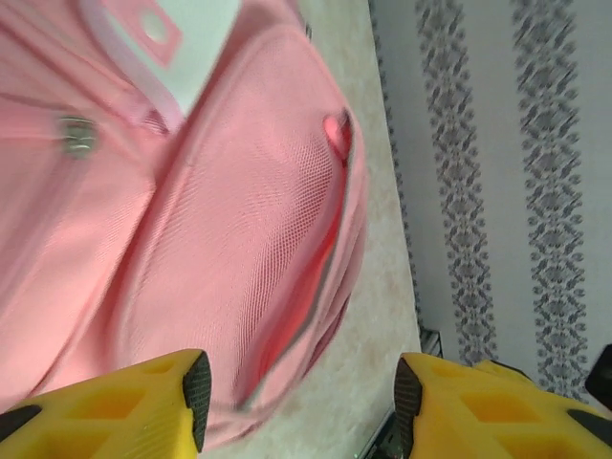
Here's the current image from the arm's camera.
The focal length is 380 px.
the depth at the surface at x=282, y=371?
Looks like 0.224 m.
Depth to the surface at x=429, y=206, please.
The depth is 0.676 m.
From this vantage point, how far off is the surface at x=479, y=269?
Somewhere near 0.658 m.
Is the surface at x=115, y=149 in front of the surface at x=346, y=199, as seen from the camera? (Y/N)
Y
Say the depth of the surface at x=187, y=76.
Around 0.175 m.
